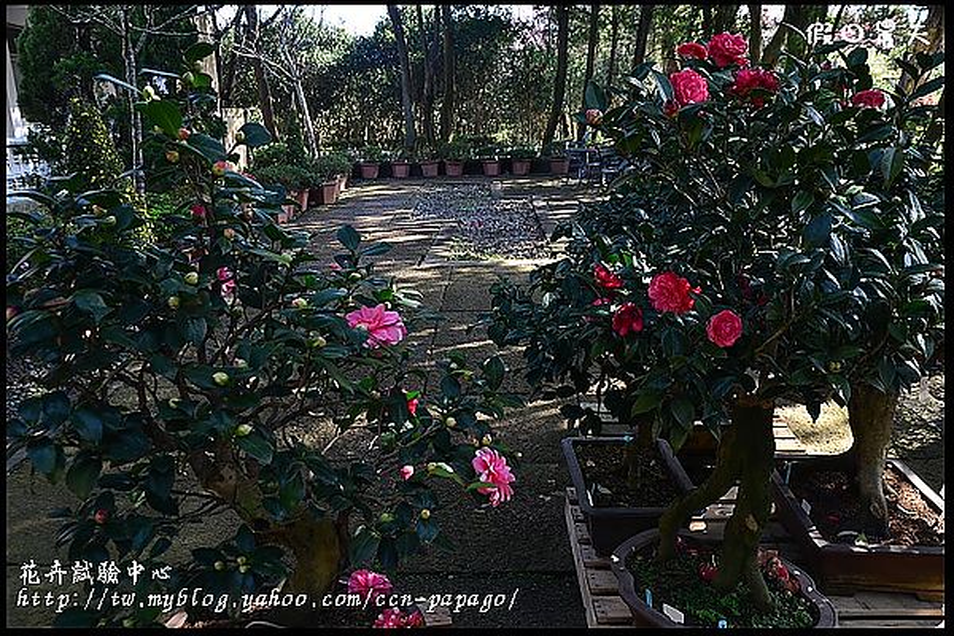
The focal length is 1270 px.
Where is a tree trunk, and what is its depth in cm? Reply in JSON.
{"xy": [749, 498], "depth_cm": 261.2}
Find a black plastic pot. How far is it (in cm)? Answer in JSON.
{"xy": [665, 620], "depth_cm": 256.4}
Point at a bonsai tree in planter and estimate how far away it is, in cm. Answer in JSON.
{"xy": [722, 263], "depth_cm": 250.3}
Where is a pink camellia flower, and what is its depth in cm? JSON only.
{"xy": [377, 325], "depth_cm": 227.6}
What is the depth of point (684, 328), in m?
2.278
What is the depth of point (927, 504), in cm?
315.5
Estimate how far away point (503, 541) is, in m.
3.332
